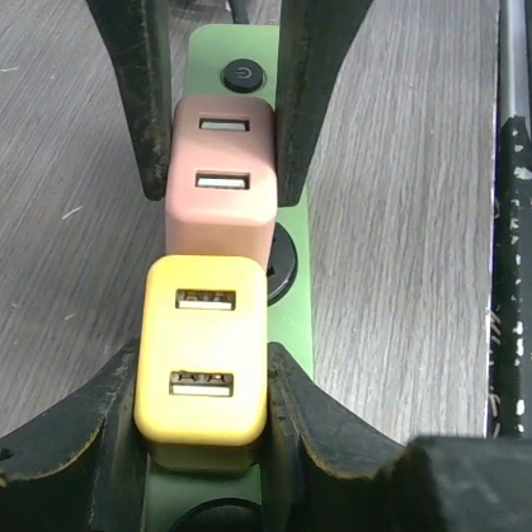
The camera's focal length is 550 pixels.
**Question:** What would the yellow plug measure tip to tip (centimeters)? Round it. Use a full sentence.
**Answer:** Taking its longest dimension, the yellow plug measures about 4 centimeters.

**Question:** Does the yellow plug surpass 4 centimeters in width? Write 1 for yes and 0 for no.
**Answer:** 0

